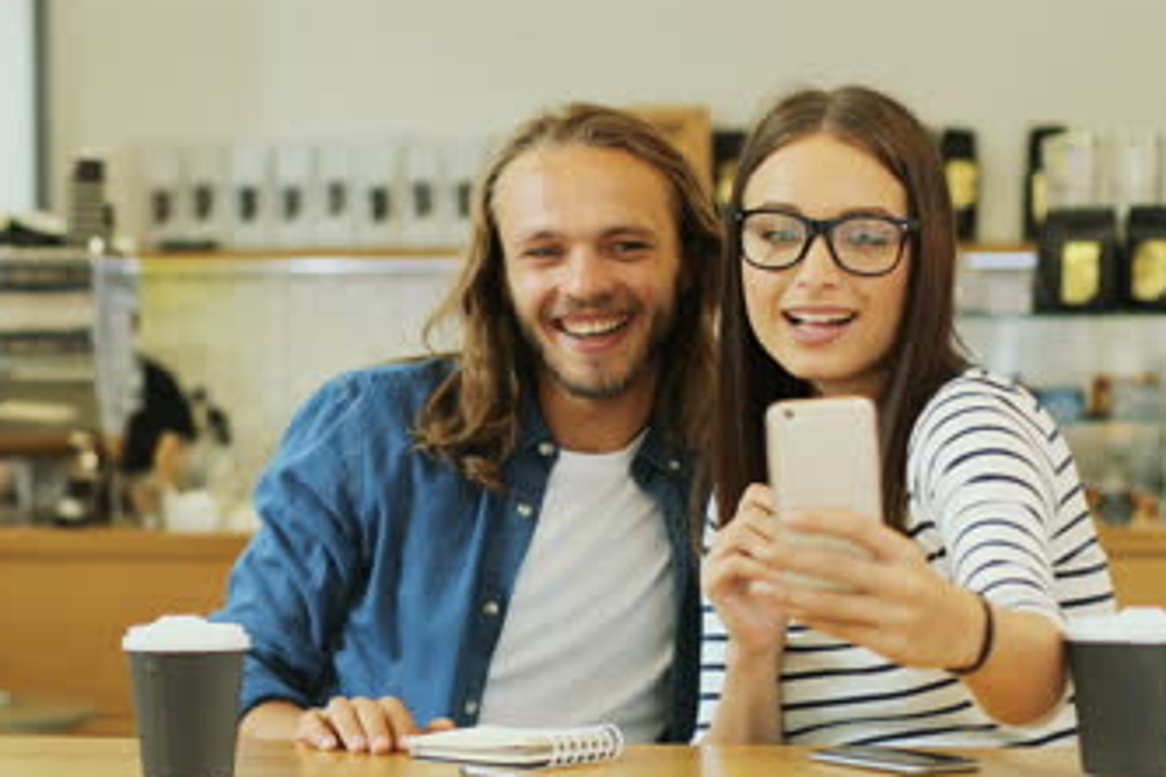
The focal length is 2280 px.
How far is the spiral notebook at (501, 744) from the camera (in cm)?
166.1
